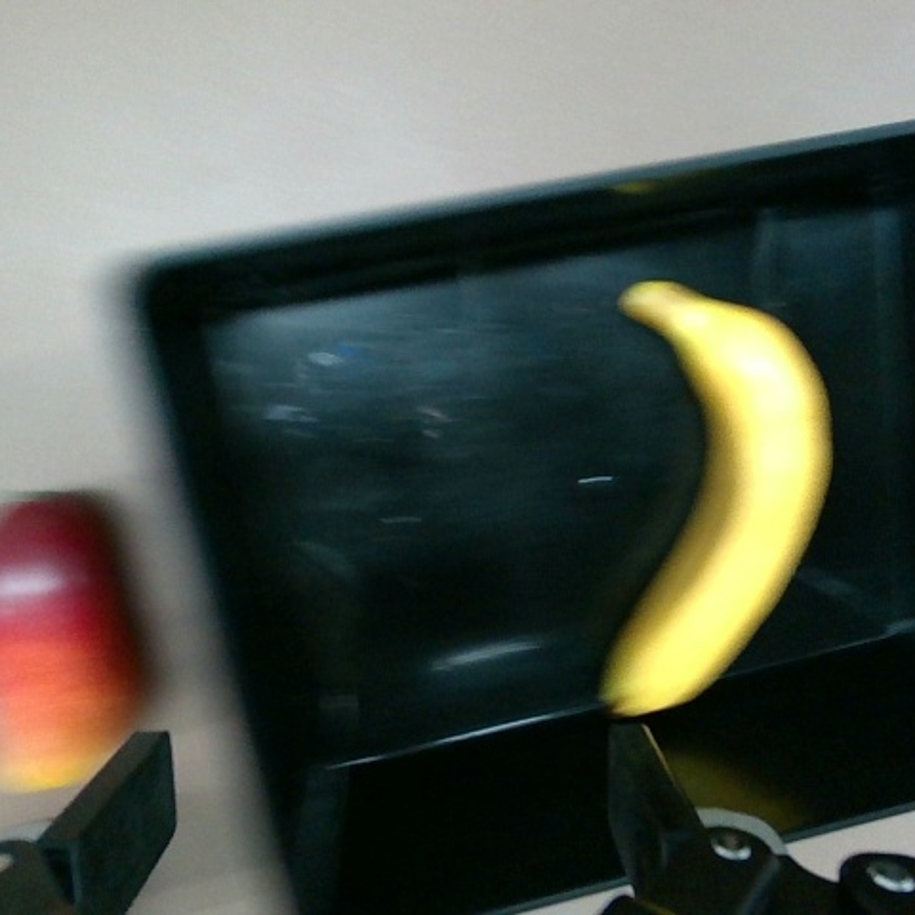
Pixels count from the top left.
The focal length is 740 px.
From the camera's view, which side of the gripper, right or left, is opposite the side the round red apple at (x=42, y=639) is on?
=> right
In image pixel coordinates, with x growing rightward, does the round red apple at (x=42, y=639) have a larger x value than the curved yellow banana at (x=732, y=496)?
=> no
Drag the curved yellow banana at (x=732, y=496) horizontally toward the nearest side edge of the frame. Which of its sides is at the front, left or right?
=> right
